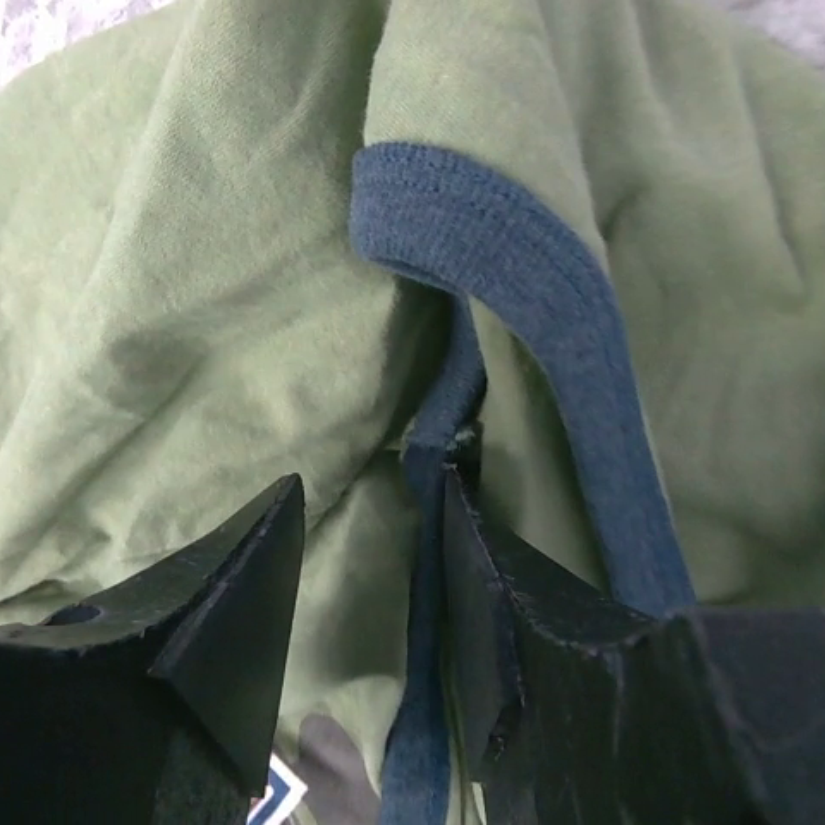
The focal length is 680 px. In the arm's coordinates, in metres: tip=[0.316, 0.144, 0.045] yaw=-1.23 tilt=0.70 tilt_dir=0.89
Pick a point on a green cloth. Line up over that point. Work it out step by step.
Green cloth: at (109, 317)
Where the gripper would land: (371, 492)
Error right in the picture: about -0.042 m
Error up in the picture: about 0.040 m
Picture right, in the arm's axes = (cos(yaw), sin(yaw)) = (cos(-1.23), sin(-1.23)) = (0.334, -0.942)
Picture up, in the arm's axes = (-sin(yaw), cos(yaw)) = (0.942, 0.334)
Move = error right * picture right + error up * picture up = -0.042 * (0.334, -0.942) + 0.040 * (0.942, 0.334) = (0.024, 0.053) m
Target = tip + move = (0.316, 0.144) + (0.024, 0.053) = (0.340, 0.197) m
Distance to move = sqrt(0.024^2 + 0.053^2) = 0.058 m
Lined up before moving (within 0.02 m)? 0.058 >= 0.02, so no
